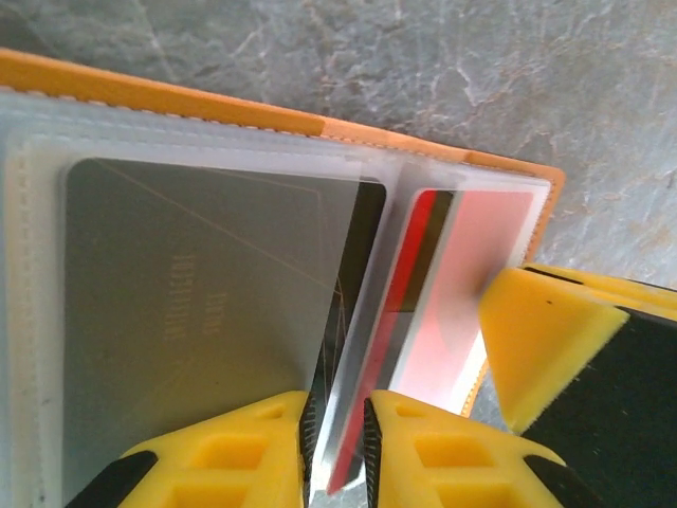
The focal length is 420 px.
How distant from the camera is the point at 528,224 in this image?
122 millimetres

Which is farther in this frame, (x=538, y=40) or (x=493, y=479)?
(x=538, y=40)

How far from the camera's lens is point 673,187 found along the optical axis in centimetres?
23.3

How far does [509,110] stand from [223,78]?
0.080 meters

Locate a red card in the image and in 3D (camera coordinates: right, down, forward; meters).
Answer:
(487, 266), at (0.043, 0.003, 0.115)

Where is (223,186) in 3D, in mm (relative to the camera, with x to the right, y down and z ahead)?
(-17, -10, 63)

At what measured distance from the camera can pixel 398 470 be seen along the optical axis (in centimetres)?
6.1

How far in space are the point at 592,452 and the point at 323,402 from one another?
5.5 cm

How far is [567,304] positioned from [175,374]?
0.254 ft

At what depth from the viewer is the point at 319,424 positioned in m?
0.100

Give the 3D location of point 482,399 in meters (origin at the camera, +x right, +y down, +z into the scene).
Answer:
(0.069, 0.066, 0.190)

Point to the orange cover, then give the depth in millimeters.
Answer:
(213,106), 63 millimeters

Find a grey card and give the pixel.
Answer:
[191, 307]

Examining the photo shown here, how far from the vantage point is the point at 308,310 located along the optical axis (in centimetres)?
8.3

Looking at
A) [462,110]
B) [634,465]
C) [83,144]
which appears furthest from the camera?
[462,110]

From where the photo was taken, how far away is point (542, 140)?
4.99 inches

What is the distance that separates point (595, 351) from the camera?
78 mm

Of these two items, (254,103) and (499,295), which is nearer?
(254,103)

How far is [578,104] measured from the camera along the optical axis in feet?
0.430
